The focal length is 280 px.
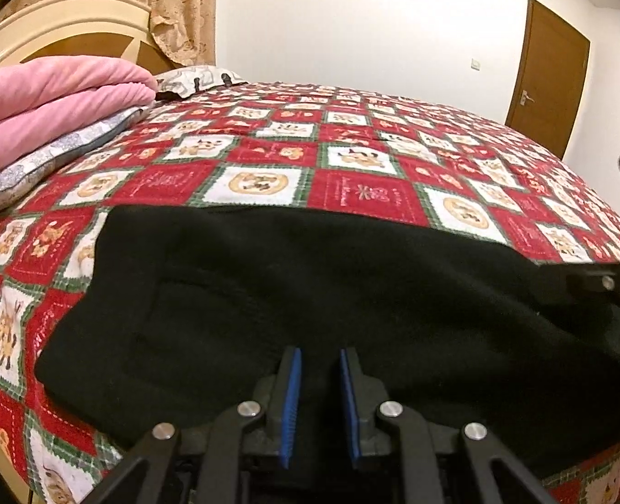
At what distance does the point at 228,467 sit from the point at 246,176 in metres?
0.24

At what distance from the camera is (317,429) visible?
9.3cm

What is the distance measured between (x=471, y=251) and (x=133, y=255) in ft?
0.62

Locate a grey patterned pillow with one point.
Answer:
[51,165]

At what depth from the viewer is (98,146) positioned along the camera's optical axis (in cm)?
40.1

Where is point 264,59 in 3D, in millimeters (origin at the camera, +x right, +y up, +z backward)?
(-364, 1525, -1807)

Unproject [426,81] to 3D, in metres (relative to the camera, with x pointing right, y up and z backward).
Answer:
(0.932, 1.441, -1.865)

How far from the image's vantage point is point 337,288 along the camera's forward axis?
0.434ft

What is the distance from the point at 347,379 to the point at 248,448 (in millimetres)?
44

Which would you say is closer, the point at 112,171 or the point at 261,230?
the point at 261,230

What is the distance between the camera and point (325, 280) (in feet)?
0.44

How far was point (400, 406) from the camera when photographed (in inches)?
2.82

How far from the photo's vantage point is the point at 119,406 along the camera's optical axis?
0.267ft

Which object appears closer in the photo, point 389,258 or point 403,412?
point 403,412

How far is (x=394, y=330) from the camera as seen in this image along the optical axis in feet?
0.39

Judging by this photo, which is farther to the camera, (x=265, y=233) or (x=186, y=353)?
(x=265, y=233)

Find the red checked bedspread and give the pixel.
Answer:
(371, 147)

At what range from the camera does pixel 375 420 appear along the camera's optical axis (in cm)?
6.9

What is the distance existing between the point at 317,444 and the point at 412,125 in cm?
65.7
